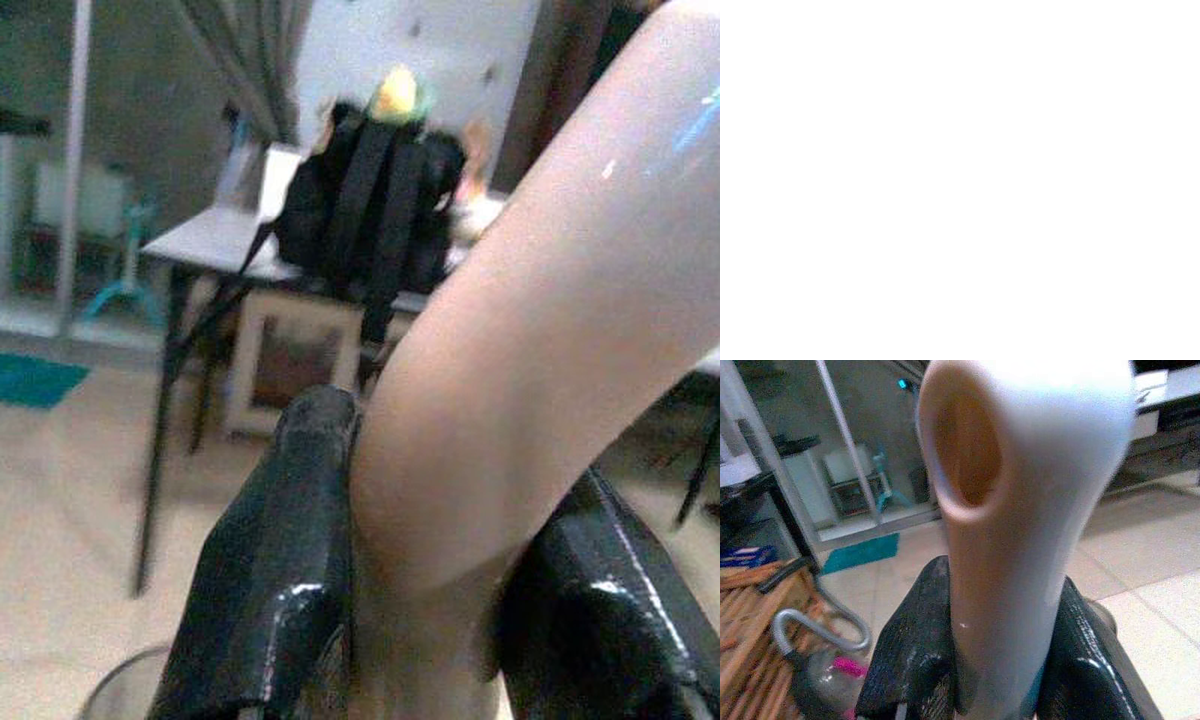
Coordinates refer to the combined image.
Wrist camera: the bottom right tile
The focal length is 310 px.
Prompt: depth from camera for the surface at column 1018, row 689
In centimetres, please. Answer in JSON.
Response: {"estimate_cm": 6.2}

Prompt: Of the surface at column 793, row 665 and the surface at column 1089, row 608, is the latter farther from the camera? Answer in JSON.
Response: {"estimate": false}

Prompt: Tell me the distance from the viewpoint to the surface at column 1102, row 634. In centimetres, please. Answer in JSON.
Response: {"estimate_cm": 6.0}

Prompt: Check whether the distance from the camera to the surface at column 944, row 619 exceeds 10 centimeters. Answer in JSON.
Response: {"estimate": false}

